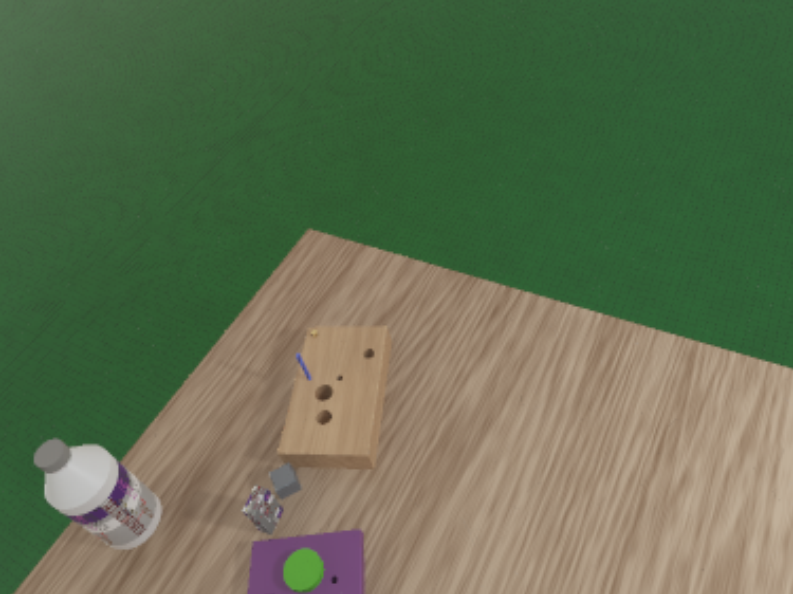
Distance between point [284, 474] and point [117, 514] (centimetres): 17.8
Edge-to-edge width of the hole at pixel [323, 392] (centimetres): 2.3
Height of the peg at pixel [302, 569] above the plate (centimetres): 1.0
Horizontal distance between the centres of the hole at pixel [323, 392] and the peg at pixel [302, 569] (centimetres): 20.0
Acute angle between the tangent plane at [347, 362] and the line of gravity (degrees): 90
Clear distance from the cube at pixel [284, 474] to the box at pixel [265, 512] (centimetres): 0.9
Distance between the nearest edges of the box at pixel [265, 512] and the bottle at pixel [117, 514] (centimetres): 12.7
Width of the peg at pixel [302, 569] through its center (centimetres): 4.1
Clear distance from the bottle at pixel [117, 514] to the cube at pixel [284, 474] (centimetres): 13.8
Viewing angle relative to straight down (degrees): 40
